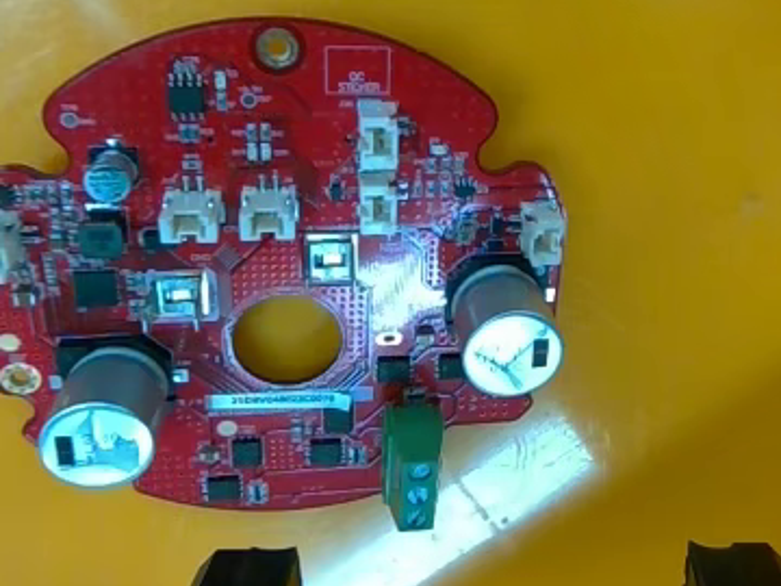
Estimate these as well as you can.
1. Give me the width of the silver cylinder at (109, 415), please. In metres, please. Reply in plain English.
The silver cylinder at (109, 415) is roughly 0.016 meters across.
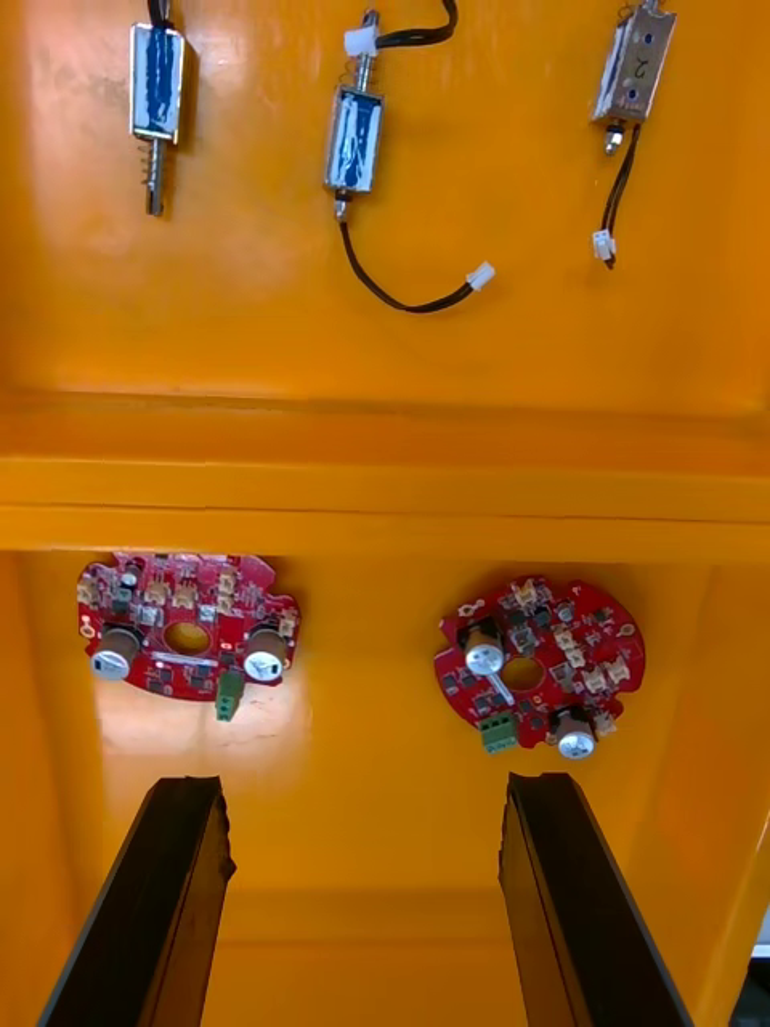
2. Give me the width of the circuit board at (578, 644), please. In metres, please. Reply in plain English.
The circuit board at (578, 644) is roughly 0.090 meters across.
